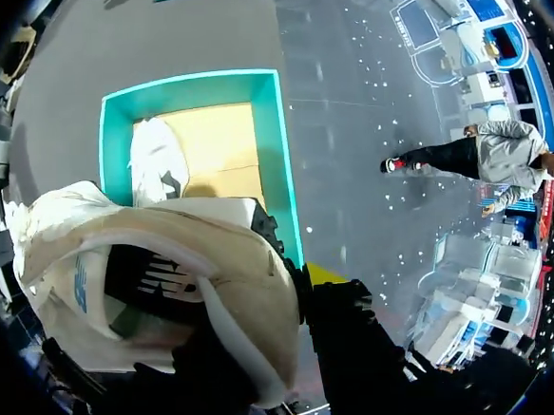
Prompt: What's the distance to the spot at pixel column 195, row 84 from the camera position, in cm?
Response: 26.4 centimetres, roughly.

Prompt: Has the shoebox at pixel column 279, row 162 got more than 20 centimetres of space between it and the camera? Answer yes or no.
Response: Yes.

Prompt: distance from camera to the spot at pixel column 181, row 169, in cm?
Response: Its depth is about 34.5 centimetres.

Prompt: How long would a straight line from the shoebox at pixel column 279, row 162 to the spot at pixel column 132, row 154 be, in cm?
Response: I'd say 27.1 centimetres.

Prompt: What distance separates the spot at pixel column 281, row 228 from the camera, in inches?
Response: Somewhere near 14.7 inches.

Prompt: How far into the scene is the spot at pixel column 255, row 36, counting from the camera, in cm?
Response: 37.8 centimetres from the camera.

